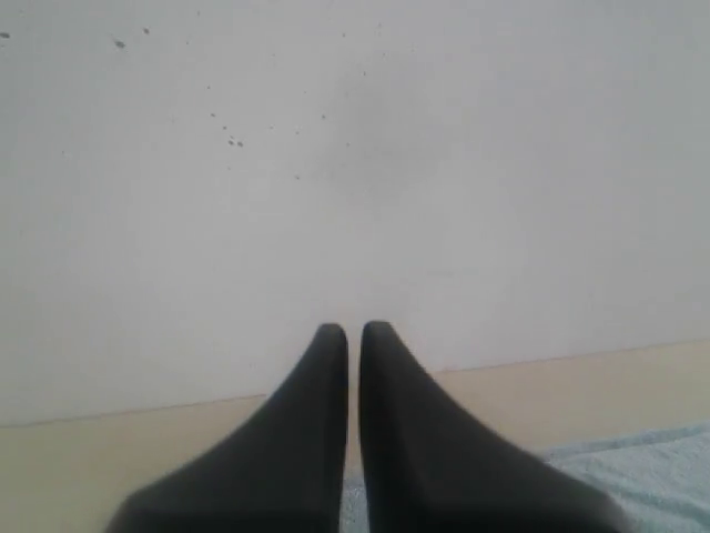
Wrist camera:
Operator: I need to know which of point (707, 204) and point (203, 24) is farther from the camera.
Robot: point (707, 204)
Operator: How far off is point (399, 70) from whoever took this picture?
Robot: 54.7 centimeters
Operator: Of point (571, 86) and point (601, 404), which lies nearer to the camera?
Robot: point (571, 86)
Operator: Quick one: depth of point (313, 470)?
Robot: 6.2 centimeters
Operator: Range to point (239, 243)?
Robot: 58.5 centimeters
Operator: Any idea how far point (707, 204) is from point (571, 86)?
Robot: 28.2 centimeters
